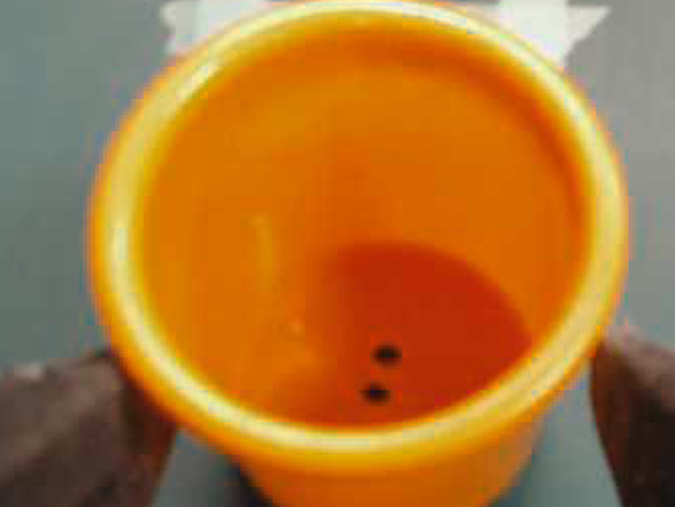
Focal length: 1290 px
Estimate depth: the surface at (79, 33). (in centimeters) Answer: Roughly 22.7 centimeters from the viewpoint.
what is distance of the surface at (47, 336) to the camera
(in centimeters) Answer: 19.9 centimeters or so.
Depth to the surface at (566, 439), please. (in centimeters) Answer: Its depth is about 18.8 centimeters.
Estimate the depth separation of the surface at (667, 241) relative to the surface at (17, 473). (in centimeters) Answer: by 8.8 centimeters
